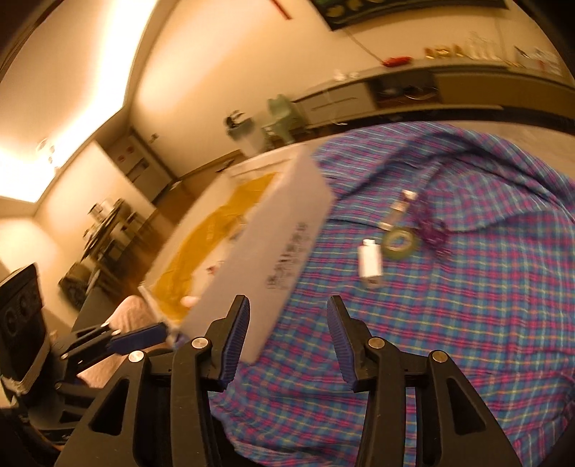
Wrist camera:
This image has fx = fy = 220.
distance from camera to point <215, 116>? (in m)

2.566

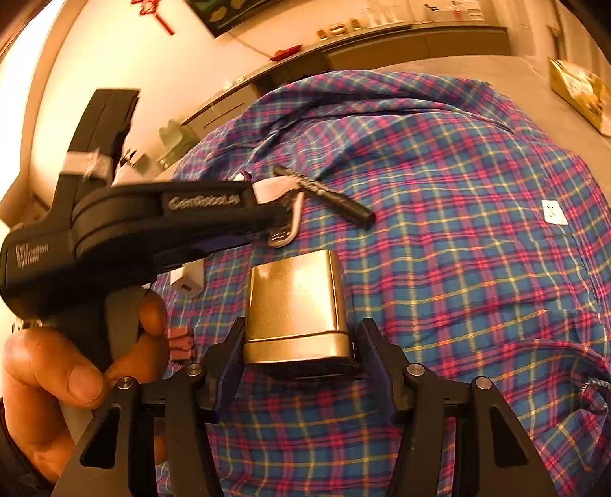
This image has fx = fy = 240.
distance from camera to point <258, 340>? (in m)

0.097

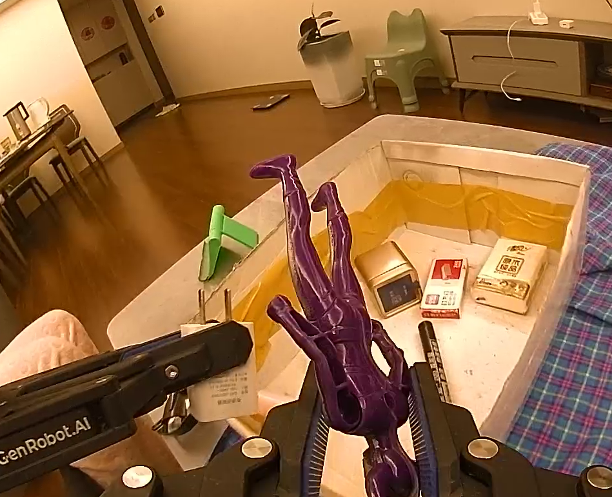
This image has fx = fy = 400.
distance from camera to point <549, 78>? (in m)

1.274

